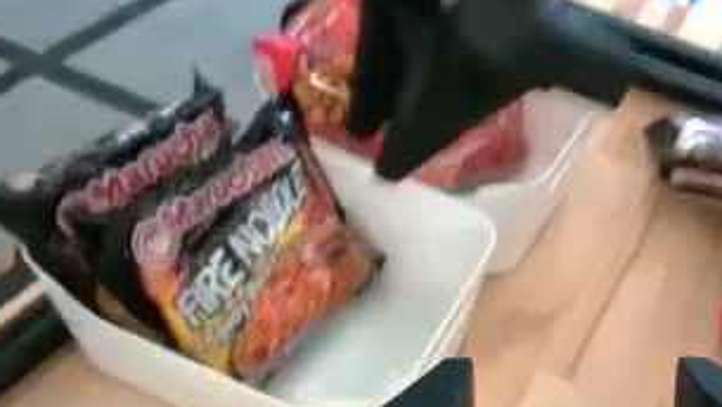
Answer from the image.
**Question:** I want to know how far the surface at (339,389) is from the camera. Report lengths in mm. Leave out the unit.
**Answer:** 413

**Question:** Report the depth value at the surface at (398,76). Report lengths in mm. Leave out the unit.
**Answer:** 346

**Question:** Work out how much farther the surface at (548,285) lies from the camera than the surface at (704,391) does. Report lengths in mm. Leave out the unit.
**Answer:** 396

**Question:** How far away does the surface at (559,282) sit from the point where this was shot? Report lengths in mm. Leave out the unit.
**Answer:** 483

